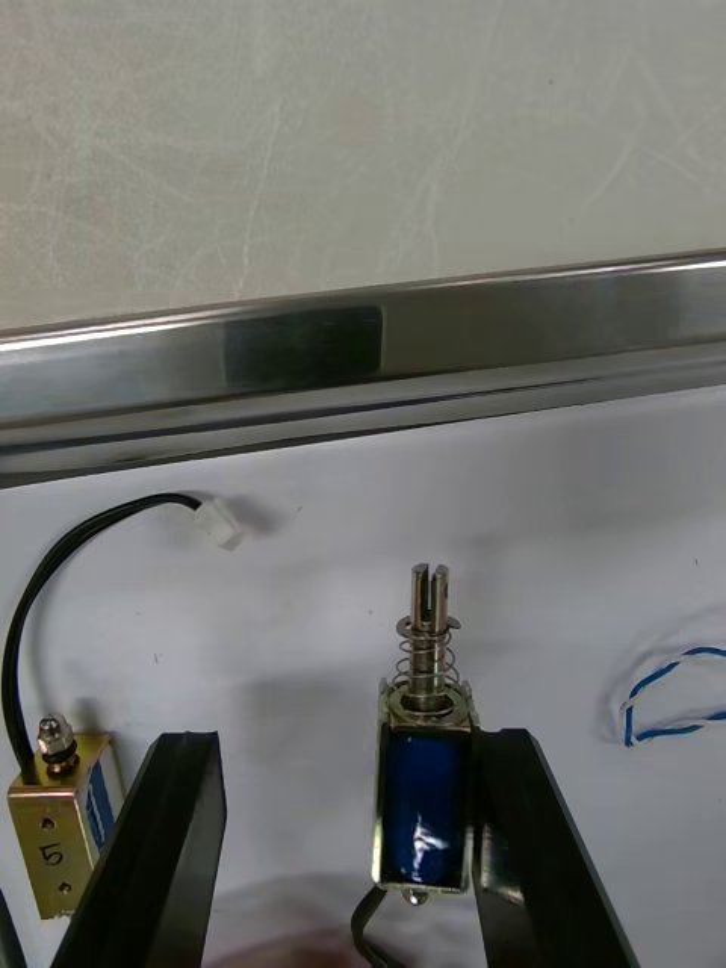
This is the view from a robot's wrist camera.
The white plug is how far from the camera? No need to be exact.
11 cm

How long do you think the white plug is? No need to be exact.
1 cm

